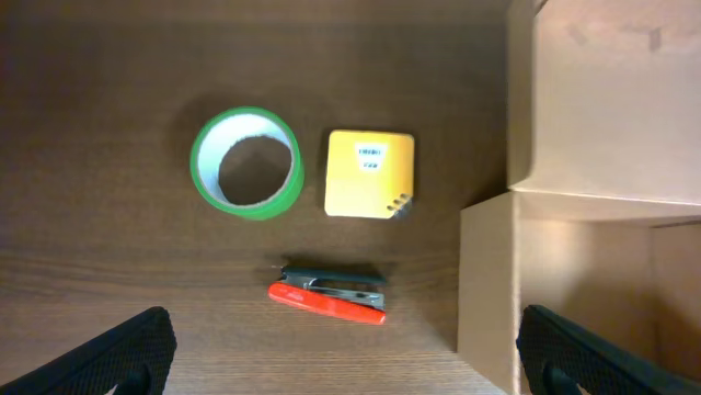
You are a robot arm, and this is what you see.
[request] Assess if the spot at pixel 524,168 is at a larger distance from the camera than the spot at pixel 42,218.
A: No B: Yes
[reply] A: No
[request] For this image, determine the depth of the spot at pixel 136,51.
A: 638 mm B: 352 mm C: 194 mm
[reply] B: 352 mm
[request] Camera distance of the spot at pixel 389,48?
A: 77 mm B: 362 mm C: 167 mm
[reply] B: 362 mm
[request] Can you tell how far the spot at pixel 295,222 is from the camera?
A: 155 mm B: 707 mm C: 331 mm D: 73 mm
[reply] C: 331 mm
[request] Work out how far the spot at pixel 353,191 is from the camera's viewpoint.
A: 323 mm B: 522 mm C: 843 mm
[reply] A: 323 mm
